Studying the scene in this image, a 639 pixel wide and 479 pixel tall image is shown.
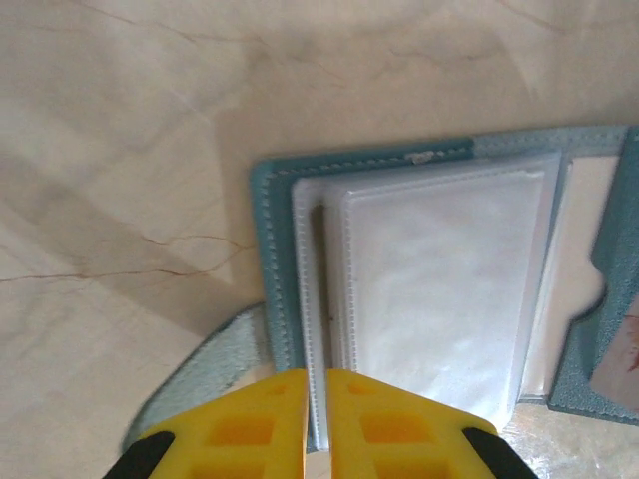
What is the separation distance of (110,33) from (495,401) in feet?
0.483

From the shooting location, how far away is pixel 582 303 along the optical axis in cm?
13.6

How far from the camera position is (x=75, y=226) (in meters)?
0.093

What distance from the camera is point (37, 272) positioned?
0.096 m

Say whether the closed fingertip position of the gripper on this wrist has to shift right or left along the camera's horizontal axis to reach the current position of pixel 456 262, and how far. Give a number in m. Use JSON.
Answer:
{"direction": "right", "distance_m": 0.037}

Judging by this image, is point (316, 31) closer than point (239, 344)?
Yes

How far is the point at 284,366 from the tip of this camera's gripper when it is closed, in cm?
2.4

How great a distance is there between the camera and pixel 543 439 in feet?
0.547

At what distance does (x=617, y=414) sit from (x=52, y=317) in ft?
0.659

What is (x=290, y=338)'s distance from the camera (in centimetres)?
11.2

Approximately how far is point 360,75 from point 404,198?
0.030 m

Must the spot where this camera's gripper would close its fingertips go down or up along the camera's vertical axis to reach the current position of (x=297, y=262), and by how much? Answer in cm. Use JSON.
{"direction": "up", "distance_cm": 2.9}

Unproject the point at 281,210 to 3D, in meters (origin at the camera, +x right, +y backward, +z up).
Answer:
(-0.008, -0.096, 0.008)

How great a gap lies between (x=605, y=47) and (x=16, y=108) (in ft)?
0.457

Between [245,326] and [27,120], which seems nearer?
[27,120]

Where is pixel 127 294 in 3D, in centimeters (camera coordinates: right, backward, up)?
(-4.9, -10.3, -1.4)

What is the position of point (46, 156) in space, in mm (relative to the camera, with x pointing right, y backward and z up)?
(-59, -86, 19)

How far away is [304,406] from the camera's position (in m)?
0.072

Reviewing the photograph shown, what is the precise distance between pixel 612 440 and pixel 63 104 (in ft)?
0.797

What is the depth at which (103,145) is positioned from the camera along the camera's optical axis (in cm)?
8.7

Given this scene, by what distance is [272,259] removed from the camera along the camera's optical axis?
0.101 meters

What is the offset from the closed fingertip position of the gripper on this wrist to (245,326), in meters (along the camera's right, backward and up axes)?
(-0.020, -0.020, 0.011)

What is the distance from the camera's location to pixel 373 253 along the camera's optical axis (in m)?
0.097

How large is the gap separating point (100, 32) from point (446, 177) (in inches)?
3.19

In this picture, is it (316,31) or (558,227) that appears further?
(558,227)
